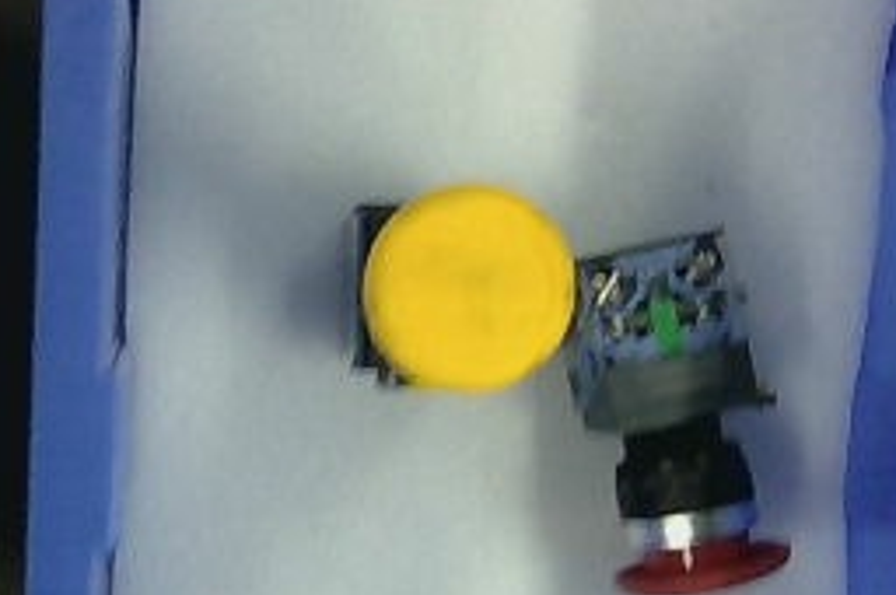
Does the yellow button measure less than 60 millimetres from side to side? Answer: yes
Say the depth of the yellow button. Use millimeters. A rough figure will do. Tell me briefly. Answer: Depth: 292 millimetres.
